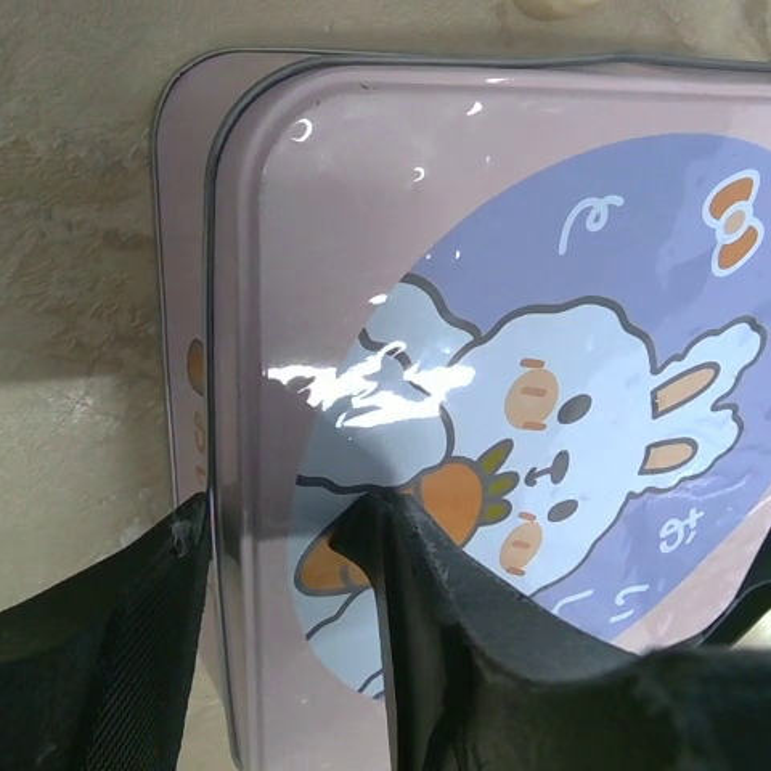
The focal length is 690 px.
[request] How far ahead of your fingertips is the pink tin at [530, 272], counting only the way the gripper faces?
[a] 0.9 cm [b] 1.6 cm [c] 2.7 cm [d] 0.5 cm
[reply] [c] 2.7 cm
[request] Looking at the image, does the pink tin at [530, 272] sit to the right of the end effector?
[a] No [b] Yes
[reply] [b] Yes
